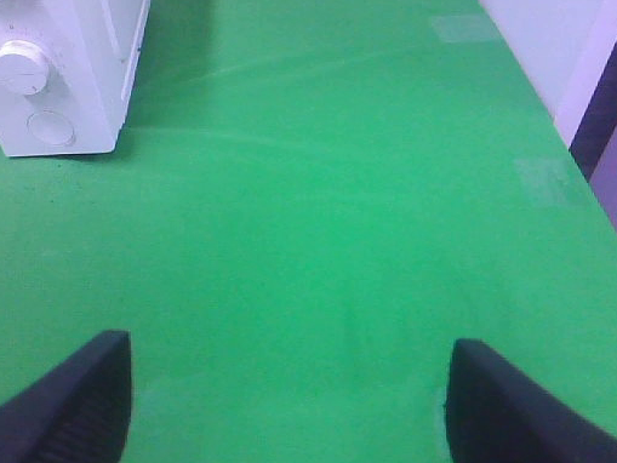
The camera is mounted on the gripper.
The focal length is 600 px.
What's the distance between point column 189, row 121 and point column 74, row 310?
A. 11.9 centimetres
B. 21.5 centimetres
C. 6.6 centimetres
D. 38.8 centimetres
Answer:
B. 21.5 centimetres
Is point column 189, row 121 nearer the camera than point column 106, row 264, or is it the reverse?
A. point column 189, row 121
B. point column 106, row 264
Answer:
B. point column 106, row 264
What depth would a depth sensor at the camera report for point column 266, row 299?
A. 85.6 centimetres
B. 44.1 centimetres
Answer:
B. 44.1 centimetres
At what distance from the camera does point column 483, row 121 appear?
A. 125.6 centimetres
B. 57.4 centimetres
Answer:
B. 57.4 centimetres
